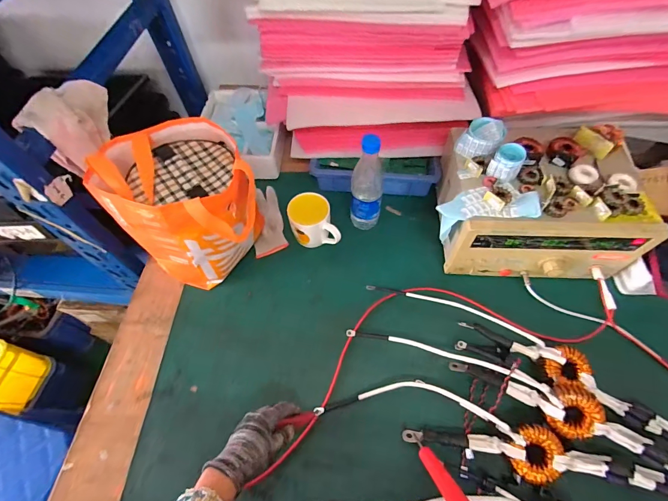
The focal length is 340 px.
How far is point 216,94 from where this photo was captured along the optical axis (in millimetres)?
934

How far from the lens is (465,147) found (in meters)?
0.624

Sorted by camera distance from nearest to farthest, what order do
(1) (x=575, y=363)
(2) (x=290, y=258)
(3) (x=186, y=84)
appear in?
(1) (x=575, y=363), (2) (x=290, y=258), (3) (x=186, y=84)

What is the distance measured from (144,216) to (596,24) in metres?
0.767

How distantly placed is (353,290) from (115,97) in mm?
804

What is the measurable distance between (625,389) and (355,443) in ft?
1.771

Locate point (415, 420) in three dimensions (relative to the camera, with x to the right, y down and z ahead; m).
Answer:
(0.134, 0.281, 0.560)

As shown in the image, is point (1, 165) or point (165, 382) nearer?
point (1, 165)

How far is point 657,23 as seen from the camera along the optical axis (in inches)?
20.49

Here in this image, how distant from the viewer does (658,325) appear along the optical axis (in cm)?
66.5

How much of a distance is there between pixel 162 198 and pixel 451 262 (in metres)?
0.532

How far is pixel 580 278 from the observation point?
653 mm

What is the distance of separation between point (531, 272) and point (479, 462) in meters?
0.352

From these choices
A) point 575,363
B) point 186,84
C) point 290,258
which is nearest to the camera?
point 575,363

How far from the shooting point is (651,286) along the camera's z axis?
61.9 centimetres

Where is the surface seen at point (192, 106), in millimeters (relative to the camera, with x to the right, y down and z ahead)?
(-451, -456, 1076)

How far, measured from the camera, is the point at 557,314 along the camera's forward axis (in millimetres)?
659

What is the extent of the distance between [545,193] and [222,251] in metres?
0.575

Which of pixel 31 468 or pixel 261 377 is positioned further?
pixel 31 468

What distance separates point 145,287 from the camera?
2.306ft

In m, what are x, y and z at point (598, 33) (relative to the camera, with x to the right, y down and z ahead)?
(0.422, -0.346, 0.539)

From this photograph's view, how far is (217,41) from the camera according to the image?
3.217ft

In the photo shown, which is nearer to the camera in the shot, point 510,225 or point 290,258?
point 510,225
